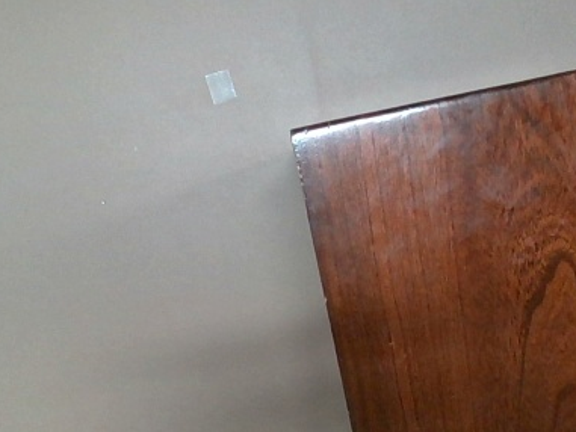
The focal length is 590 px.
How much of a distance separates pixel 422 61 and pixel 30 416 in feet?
1.775

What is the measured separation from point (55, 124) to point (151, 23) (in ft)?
0.455

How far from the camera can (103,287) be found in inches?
23.43

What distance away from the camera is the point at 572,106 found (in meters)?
0.375

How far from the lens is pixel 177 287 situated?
59.4 cm

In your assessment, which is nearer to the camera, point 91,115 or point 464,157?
point 464,157

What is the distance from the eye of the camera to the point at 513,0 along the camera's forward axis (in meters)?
0.572

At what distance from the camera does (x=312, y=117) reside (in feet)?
1.910

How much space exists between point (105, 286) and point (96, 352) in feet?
0.233

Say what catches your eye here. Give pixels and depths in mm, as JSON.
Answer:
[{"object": "box", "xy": [525, 331], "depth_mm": 382}]

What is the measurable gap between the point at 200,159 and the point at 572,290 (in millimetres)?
358

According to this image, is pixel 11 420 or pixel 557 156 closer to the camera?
pixel 557 156

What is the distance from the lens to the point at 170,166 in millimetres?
587

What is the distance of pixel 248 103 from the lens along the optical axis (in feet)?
1.911

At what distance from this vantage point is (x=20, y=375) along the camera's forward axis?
1.974 feet

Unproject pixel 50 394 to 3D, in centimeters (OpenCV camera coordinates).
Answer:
(-24.9, 18.8, 60.2)

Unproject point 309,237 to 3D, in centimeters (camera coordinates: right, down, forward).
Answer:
(2.1, 2.2, 58.9)
